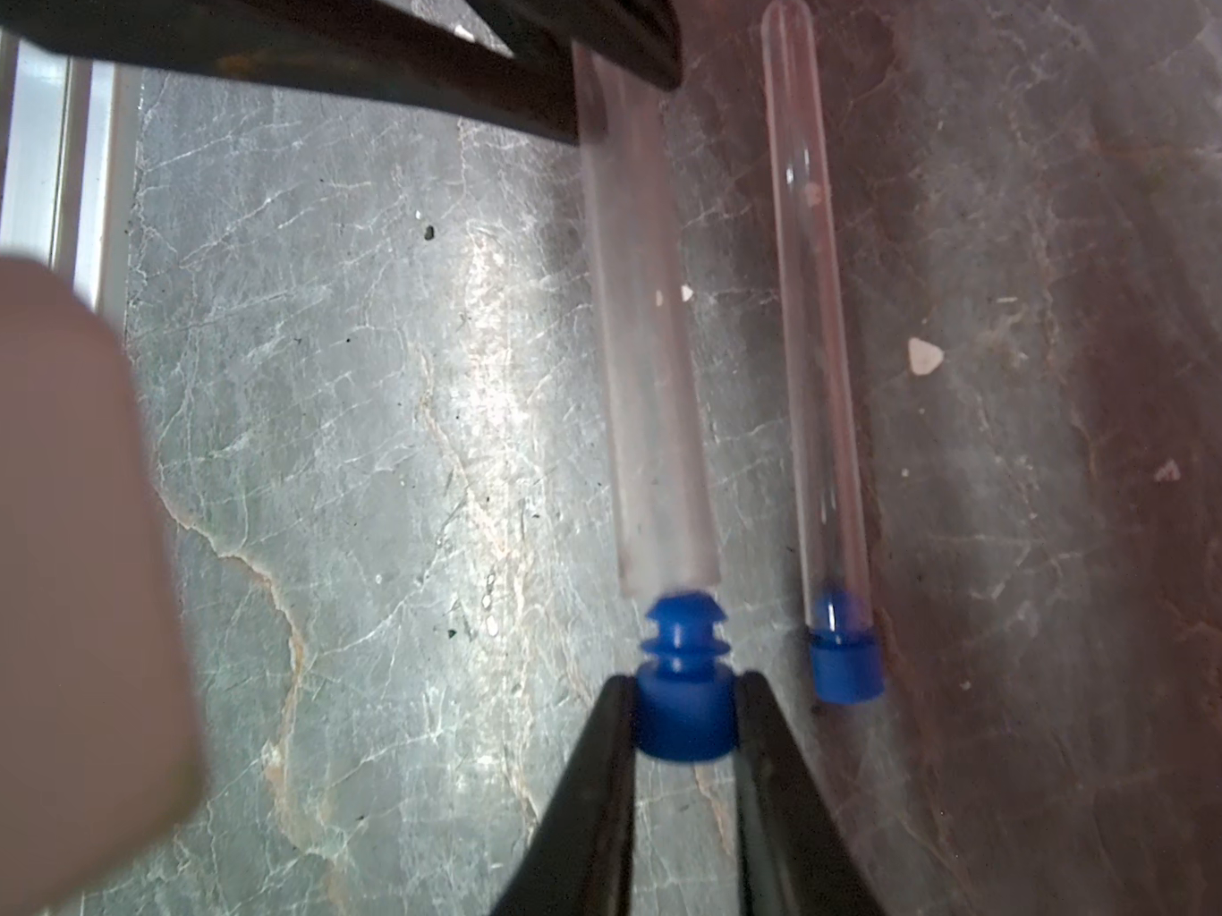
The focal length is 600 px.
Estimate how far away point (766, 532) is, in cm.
15.2
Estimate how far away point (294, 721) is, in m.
0.161
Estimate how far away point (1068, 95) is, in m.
0.157
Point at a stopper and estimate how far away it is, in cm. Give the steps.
Location: (683, 676)
Edges: (637, 681), (732, 675)
Apparent size = sqrt((732 - 637)^2 + (681 - 675)^2) = 95 px
Physical size: about 1.4 cm
Distance from the camera = focal length * physical size / apparent size = 600 * 1.4 / 95 = 8.8 cm
